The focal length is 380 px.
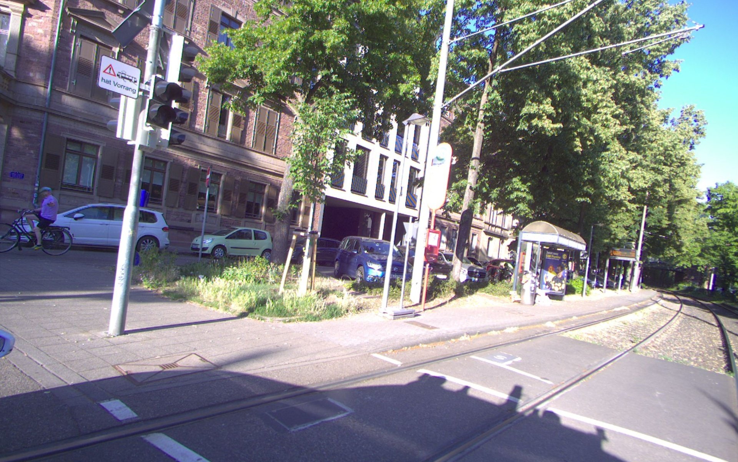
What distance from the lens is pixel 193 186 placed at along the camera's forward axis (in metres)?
18.6

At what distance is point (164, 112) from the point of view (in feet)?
14.5

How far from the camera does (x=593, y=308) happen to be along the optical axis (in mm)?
15399

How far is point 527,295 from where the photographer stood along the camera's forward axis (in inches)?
526

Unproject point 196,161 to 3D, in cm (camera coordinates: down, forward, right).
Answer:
(-379, 1870, -856)

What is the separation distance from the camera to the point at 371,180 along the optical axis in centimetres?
2811

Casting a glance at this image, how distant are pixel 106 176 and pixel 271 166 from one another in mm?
8069

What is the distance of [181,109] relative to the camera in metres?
4.72

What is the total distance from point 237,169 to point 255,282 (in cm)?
1374

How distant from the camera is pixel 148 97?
14.8 ft

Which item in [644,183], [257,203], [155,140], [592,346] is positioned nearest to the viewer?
[155,140]

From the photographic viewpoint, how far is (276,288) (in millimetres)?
8103

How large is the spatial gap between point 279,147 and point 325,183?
1539 cm

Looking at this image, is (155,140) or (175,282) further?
(175,282)

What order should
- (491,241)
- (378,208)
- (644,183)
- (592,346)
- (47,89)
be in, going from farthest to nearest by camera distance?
1. (491,241)
2. (378,208)
3. (644,183)
4. (47,89)
5. (592,346)

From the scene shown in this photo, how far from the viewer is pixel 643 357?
7.58 meters

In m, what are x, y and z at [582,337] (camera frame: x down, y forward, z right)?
(2.36, 9.70, 5.41)

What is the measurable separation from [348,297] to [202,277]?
3.49 m

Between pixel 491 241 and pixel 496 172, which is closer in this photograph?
pixel 496 172

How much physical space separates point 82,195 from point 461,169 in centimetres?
1604

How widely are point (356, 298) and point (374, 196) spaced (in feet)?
66.3

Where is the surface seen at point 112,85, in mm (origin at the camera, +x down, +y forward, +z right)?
(-1650, 4182, -2851)

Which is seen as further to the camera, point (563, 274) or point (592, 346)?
point (563, 274)
